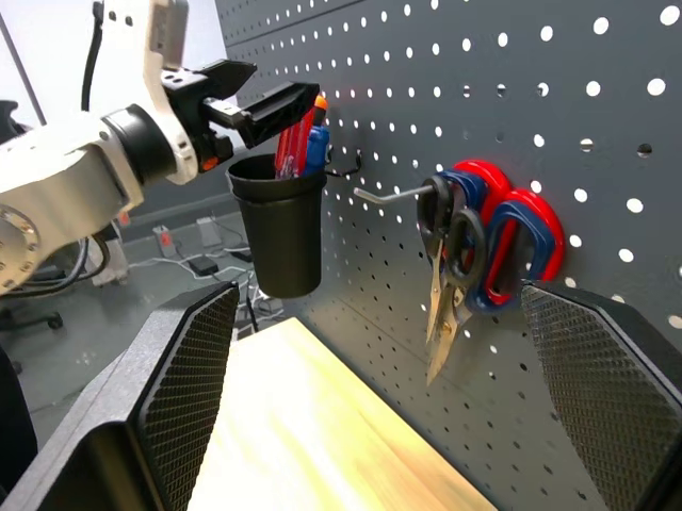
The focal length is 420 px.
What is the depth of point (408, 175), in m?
0.29
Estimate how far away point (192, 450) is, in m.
0.07
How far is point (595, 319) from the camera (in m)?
0.08
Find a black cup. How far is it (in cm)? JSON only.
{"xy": [280, 208], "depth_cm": 32.1}
